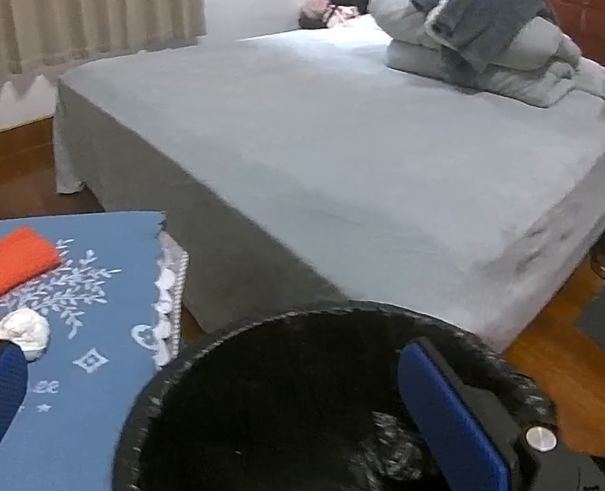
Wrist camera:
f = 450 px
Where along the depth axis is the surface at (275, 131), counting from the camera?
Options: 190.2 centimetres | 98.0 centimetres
98.0 centimetres
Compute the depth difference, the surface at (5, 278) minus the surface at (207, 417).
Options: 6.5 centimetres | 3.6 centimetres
6.5 centimetres
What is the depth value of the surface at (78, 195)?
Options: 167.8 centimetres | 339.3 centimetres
167.8 centimetres
